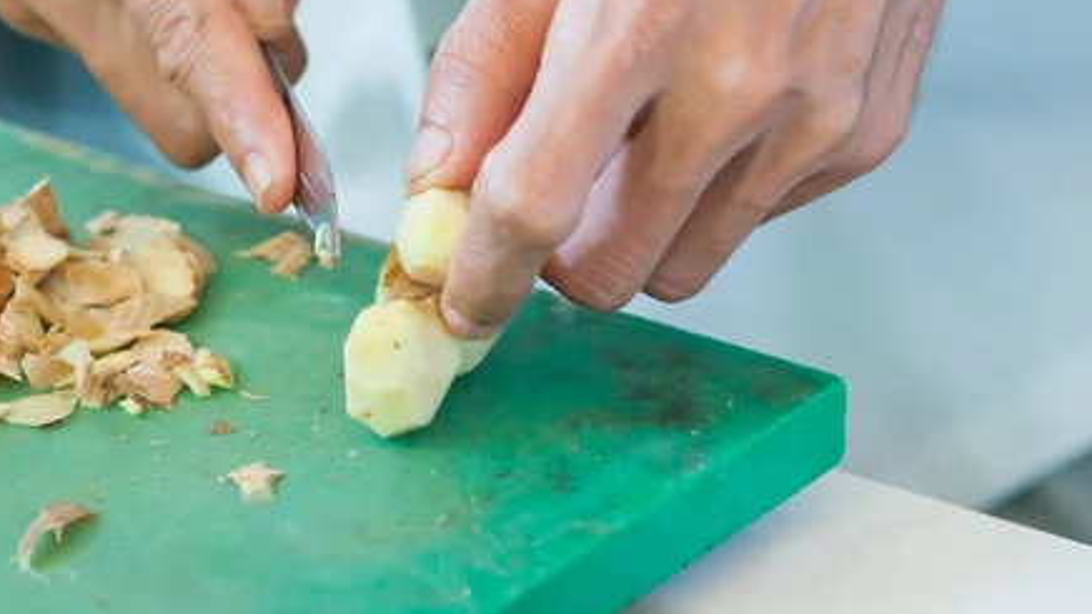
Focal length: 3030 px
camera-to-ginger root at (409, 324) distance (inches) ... 29.1
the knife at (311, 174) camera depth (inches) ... 32.0
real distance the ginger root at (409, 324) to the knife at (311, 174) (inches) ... 3.3
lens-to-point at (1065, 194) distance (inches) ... 36.9
